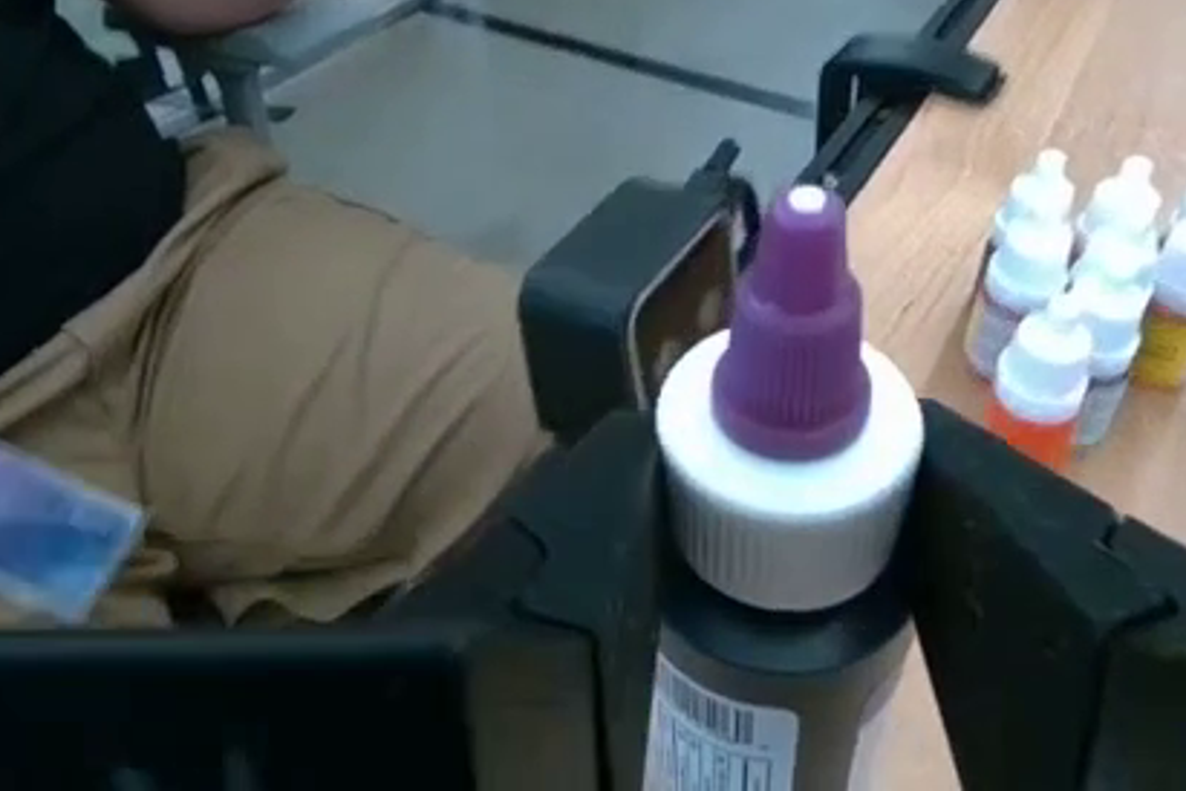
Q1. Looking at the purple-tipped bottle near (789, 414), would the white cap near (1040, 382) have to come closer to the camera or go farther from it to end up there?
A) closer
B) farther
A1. A

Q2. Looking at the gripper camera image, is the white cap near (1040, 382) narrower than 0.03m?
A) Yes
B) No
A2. A

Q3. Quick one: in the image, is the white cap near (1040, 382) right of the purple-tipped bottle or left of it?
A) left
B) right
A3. B

